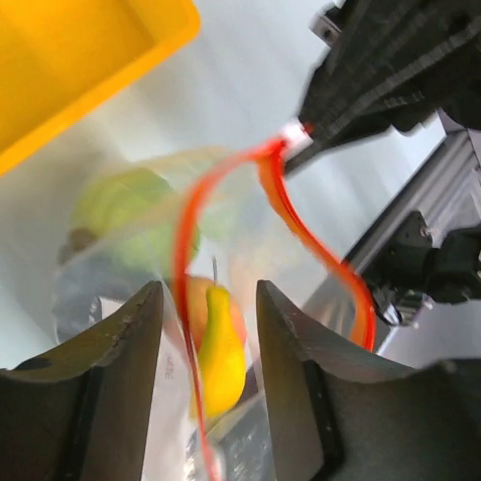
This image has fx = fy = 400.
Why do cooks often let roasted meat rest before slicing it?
Resting helps the meat keep its juices when it's cut.
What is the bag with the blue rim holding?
The bag's rim is red-orange, not blue.
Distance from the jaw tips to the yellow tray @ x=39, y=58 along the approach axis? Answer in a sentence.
The yellow tray @ x=39, y=58 lies ahead of the gripper tips, along the gripper axis, by 247 millimetres.
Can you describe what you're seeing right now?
A clear bag with a red-orange rim, holding a yellow pear-shaped item and other things, is open between my gripper's fingers while another black gripper holds its edge near a yellow tray.
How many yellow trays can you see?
I can see one yellow tray.
